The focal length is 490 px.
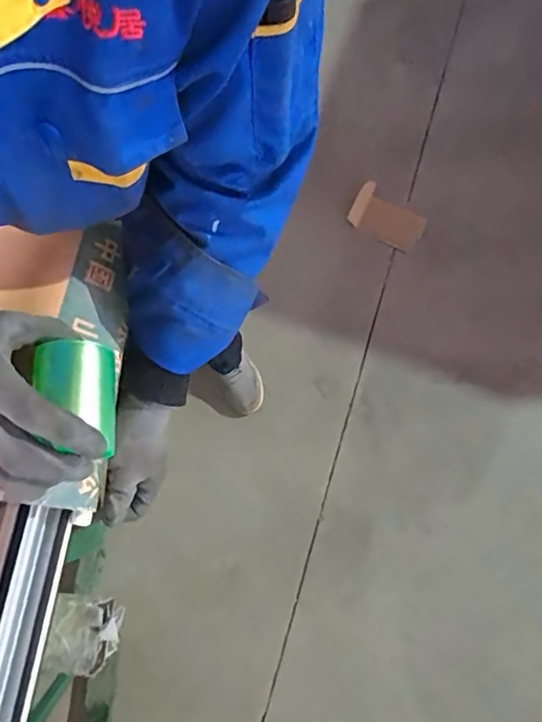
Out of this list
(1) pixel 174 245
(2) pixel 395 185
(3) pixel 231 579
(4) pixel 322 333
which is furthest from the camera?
(2) pixel 395 185

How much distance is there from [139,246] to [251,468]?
3.160ft

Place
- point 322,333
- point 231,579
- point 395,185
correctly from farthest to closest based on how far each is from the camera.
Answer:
1. point 395,185
2. point 322,333
3. point 231,579

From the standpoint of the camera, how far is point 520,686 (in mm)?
1218

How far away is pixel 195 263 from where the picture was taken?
403 millimetres

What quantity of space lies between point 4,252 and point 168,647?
1.228 metres

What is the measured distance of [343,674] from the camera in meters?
1.146

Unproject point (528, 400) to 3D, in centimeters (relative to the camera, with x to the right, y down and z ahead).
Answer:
(65.2, 10.0, 124.2)

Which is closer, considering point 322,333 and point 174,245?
point 174,245

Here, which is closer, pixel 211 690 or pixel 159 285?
pixel 159 285

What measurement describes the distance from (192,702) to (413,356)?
1.083 metres

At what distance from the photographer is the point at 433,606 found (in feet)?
4.007

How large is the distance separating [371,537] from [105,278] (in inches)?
40.82

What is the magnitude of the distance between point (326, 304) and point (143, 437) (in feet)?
3.151

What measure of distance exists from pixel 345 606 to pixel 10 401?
1.113 meters

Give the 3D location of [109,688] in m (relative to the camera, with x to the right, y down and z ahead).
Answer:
(-0.378, 0.767, 1.160)

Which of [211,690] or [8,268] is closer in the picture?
[8,268]

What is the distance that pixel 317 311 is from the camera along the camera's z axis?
4.434 feet

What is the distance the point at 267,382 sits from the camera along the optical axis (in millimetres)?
1340

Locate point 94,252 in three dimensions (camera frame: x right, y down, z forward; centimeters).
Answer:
(-16.2, -9.9, 44.8)

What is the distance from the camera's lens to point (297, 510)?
127.2 cm

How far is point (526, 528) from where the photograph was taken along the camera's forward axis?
117.4 centimetres

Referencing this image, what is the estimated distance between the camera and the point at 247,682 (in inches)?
47.71
